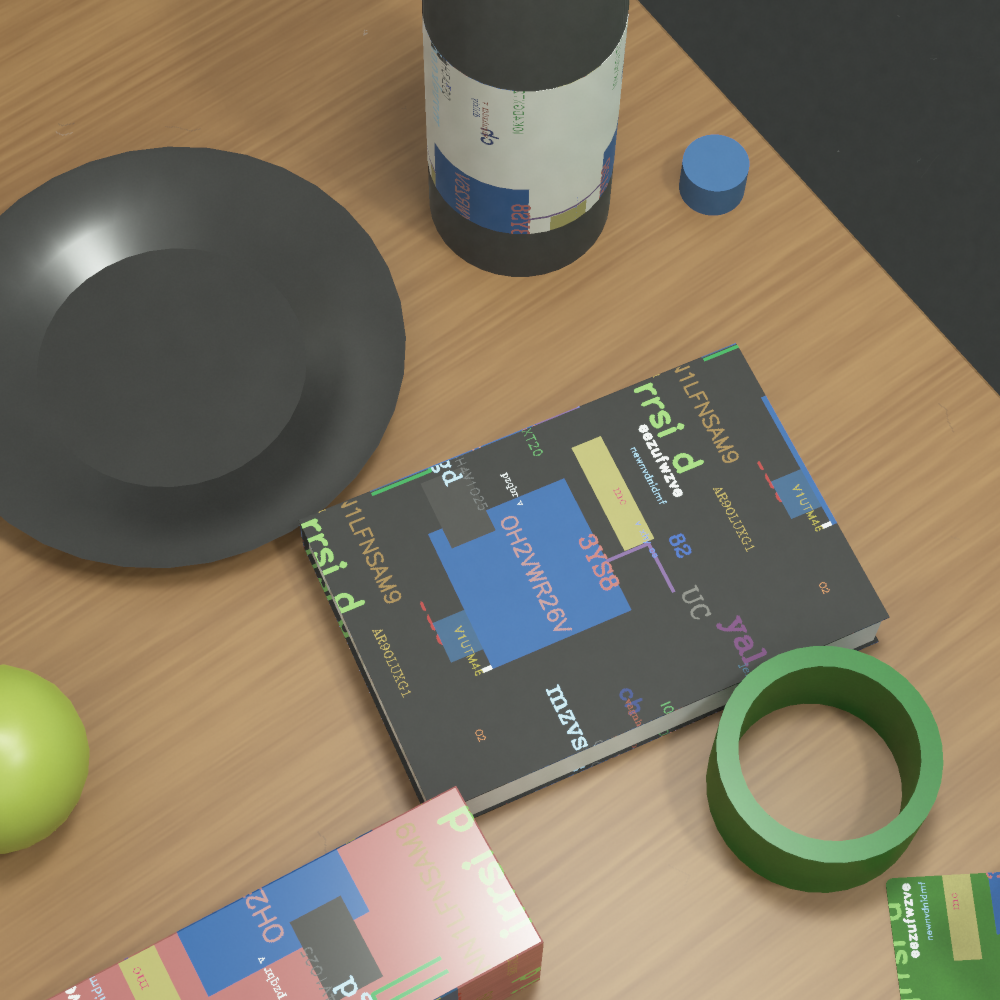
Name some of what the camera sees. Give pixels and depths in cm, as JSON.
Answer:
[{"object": "cylinder", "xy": [713, 174], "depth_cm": 109.7}, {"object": "plate", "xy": [187, 356], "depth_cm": 107.5}]

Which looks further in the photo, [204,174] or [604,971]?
[204,174]

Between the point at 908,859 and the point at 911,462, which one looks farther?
the point at 911,462

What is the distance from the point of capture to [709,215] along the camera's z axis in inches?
43.84

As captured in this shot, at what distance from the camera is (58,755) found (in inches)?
36.87

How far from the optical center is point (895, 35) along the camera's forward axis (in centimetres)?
225.5

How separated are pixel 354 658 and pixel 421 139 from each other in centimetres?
27.4

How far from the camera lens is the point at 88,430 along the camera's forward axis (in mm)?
1059

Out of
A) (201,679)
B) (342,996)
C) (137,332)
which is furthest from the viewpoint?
(137,332)

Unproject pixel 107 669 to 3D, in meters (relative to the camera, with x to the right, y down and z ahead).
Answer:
(-0.174, 0.075, 1.015)

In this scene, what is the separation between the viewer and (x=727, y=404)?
103.7cm

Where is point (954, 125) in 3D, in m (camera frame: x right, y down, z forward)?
(0.439, -0.361, 2.212)

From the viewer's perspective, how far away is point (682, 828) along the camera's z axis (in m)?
0.99

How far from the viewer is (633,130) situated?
1.13 m

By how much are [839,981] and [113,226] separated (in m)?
0.49

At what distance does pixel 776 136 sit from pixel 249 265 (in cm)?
119.9

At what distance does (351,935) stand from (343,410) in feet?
0.87

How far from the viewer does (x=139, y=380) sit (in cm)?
107.0
